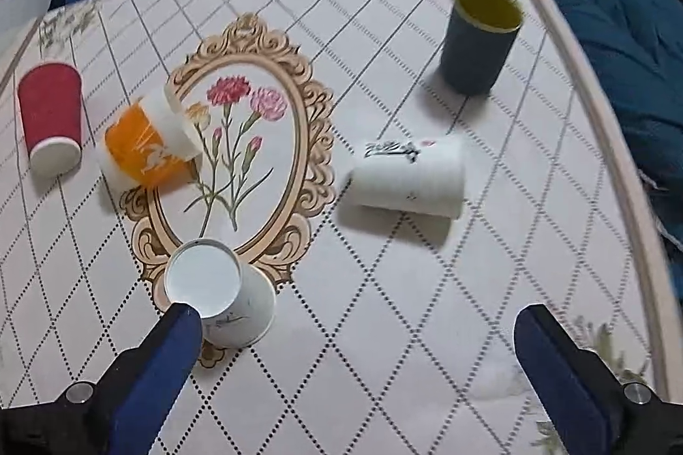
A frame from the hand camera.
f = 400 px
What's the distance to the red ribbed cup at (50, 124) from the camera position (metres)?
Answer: Around 0.302 metres.
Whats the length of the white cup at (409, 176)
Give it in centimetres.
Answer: It's 8.4 centimetres long.
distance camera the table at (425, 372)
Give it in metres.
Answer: The table at (425, 372) sits about 0.264 metres away.
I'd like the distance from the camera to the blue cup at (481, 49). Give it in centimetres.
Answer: That's 31.4 centimetres.
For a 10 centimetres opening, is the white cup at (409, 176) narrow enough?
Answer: yep
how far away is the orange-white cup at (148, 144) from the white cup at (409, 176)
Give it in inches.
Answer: It's about 7.8 inches.
